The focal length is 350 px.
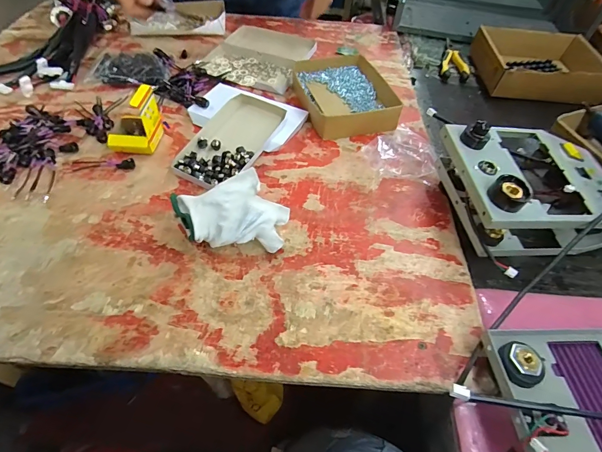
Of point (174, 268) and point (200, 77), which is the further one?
point (200, 77)

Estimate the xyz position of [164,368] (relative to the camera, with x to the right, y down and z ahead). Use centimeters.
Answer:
(-12.7, 13.2, 32.8)

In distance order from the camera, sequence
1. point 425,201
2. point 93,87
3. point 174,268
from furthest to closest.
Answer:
point 93,87 → point 425,201 → point 174,268

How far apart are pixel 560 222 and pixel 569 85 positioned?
1.234ft

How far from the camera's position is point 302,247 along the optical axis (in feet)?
1.374

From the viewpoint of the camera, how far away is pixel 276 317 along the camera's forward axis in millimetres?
362

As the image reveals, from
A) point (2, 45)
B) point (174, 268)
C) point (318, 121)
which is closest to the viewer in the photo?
point (174, 268)

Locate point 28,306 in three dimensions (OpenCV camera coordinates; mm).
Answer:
(-276, 82, 359)

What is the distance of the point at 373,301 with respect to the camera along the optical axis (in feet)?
1.237

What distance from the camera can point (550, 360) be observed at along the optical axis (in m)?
0.330

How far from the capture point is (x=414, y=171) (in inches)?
19.41

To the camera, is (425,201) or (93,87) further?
(93,87)

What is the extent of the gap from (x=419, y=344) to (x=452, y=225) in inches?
6.62

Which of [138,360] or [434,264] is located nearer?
[138,360]

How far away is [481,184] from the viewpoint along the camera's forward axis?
0.381 metres

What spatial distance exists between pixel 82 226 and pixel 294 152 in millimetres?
295

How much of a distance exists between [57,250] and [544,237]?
0.591 metres

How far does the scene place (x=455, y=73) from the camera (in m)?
0.704

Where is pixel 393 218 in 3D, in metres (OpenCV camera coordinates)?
(0.119, -0.010, 0.448)

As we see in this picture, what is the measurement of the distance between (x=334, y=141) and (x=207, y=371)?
0.367 m

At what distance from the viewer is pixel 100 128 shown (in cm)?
52.2

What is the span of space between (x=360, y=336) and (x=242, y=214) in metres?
0.179

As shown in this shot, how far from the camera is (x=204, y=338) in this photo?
0.345 meters
